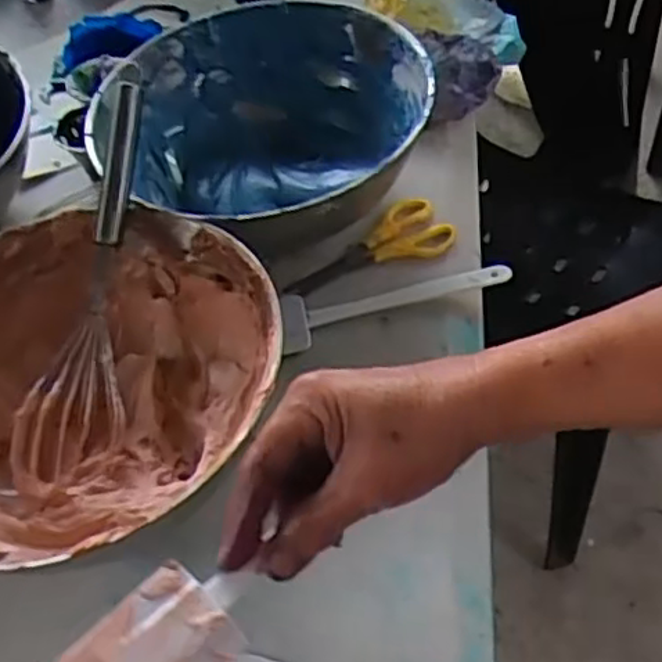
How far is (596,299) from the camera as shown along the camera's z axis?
1.032 m

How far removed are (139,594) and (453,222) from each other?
378mm

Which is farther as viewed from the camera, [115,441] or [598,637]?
[598,637]

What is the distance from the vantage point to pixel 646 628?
1.143 m

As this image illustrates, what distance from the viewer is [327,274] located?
611 millimetres

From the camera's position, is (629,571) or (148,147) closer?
(148,147)

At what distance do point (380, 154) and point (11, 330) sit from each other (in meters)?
0.306

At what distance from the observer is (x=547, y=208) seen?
1.133 metres

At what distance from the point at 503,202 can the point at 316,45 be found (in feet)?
1.751

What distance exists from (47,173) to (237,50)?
19.3cm

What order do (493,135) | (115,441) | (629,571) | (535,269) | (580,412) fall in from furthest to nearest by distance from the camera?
(493,135)
(629,571)
(535,269)
(115,441)
(580,412)

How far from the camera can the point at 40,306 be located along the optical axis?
0.558 m

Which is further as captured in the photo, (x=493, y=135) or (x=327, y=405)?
(x=493, y=135)

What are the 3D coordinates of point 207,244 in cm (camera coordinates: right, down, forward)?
(-7.8, -5.4, 53.4)

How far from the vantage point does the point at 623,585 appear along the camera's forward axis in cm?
118.2

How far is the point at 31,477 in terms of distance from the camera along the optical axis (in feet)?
1.663

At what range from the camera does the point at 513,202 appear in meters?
1.144

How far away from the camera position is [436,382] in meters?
0.353

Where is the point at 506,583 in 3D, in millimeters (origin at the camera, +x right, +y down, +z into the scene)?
(253, 366, 1198)

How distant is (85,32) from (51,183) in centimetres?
13.7

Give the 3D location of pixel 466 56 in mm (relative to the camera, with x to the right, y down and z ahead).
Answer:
(117, -239, 730)

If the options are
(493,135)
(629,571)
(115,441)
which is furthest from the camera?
(493,135)

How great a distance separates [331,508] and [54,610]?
22.2 centimetres
